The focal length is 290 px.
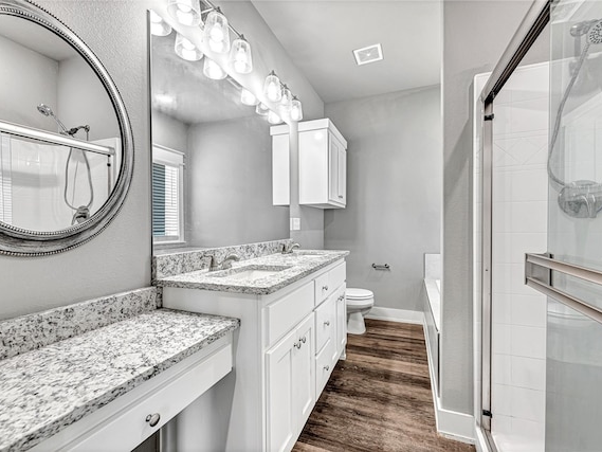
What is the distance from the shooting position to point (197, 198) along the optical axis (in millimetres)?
1573

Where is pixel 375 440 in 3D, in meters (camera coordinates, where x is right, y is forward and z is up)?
(0.39, 1.48, -1.12)

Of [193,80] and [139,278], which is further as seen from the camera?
[193,80]

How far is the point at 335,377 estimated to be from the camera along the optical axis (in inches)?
82.7

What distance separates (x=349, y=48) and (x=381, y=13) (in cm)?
46

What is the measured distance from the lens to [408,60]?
8.85 feet

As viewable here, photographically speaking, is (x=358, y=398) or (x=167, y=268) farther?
(x=358, y=398)

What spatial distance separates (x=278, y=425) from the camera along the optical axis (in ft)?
3.97

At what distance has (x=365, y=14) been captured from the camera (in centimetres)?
213

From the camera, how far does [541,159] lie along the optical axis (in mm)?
1351

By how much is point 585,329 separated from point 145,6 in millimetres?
1961

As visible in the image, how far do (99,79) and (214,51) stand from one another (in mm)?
766

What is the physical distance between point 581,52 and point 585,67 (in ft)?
0.15

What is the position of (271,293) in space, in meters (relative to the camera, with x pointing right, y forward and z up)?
(-0.12, 1.15, -0.27)

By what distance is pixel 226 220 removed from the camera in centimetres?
179

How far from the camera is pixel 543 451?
43.2 inches

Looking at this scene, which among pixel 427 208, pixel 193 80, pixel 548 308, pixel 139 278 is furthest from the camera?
pixel 427 208

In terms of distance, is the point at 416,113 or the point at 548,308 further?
the point at 416,113

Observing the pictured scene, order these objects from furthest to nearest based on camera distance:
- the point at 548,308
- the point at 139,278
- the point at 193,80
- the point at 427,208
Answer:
the point at 427,208
the point at 193,80
the point at 139,278
the point at 548,308

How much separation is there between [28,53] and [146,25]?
0.53m

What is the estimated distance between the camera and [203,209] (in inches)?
63.5

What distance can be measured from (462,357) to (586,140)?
1243 millimetres

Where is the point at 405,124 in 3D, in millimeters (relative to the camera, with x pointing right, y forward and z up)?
(1216, 3270, 1174)
